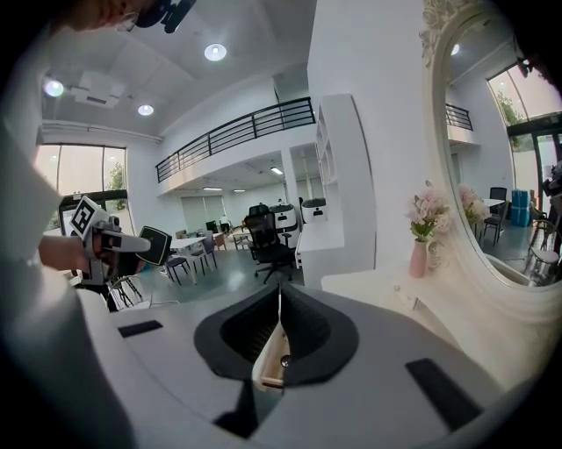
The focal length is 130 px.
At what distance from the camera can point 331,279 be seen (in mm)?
596

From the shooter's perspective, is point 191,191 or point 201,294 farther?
point 191,191

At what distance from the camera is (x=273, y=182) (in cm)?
522.5

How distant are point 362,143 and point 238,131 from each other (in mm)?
3482

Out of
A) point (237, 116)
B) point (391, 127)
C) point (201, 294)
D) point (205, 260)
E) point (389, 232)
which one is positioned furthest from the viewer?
point (237, 116)

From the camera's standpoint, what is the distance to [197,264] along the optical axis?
2920mm

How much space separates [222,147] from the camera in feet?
10.845

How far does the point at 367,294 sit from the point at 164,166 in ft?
20.165

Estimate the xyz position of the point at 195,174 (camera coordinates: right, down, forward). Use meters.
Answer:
(-2.628, -1.416, 3.549)

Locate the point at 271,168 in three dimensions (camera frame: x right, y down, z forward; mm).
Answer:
(-335, -1705, 4238)

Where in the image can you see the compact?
(156, 245)

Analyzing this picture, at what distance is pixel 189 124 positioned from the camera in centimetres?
337.7

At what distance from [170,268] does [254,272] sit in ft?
6.815

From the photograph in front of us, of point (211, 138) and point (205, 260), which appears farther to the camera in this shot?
point (211, 138)

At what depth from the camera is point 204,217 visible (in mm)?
5715

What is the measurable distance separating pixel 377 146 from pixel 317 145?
3.233 feet

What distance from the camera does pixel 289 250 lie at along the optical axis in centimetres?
187.7

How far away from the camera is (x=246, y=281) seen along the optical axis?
2.019 m
